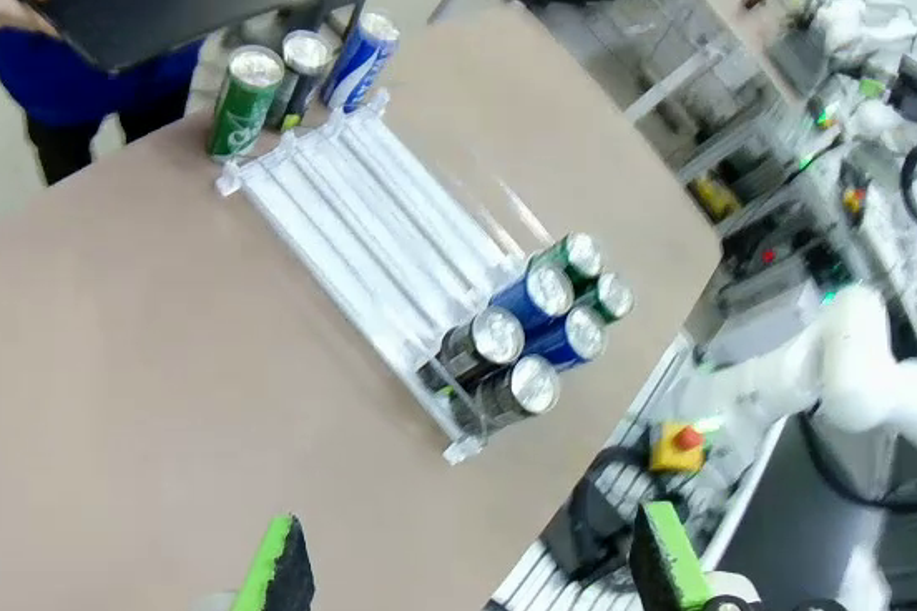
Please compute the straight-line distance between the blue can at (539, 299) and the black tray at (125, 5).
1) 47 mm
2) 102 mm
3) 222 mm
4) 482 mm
4
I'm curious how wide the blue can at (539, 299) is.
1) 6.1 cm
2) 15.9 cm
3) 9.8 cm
1
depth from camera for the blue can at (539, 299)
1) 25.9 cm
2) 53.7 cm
2
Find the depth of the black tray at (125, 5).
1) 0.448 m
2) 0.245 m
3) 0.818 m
1
